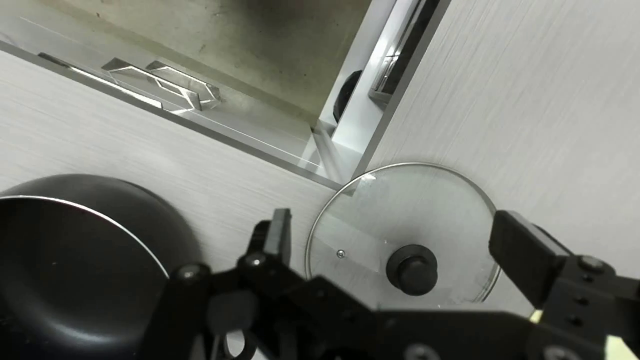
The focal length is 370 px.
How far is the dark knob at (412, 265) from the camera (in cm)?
42.2
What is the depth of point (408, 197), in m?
0.446
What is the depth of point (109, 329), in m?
0.464
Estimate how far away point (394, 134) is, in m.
0.432
